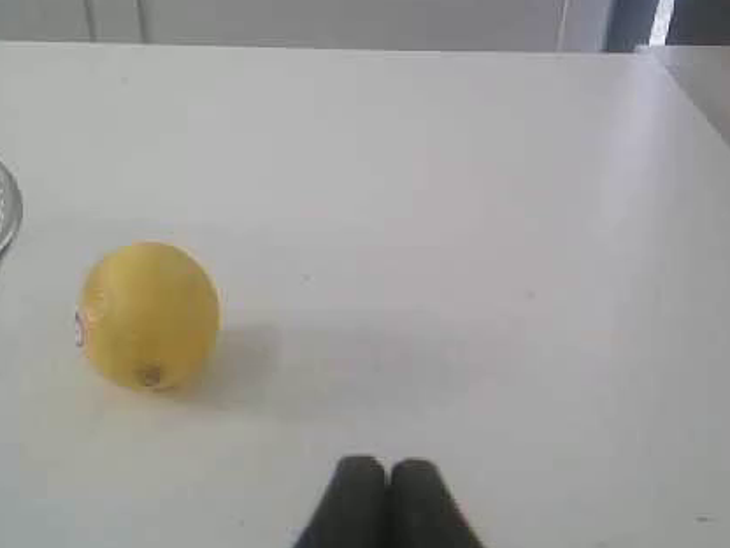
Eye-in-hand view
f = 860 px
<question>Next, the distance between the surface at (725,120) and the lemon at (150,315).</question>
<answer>About 468 mm.</answer>
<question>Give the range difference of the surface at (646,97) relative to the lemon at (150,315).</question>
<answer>Around 311 mm deeper.</answer>
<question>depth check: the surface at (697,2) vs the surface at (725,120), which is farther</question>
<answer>The surface at (697,2), it's more distant.</answer>
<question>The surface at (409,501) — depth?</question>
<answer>Depth: 101 mm.</answer>
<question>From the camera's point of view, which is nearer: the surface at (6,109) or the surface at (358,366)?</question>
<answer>That would be the surface at (358,366).</answer>
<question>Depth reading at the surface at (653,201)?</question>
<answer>Approximately 520 mm.</answer>
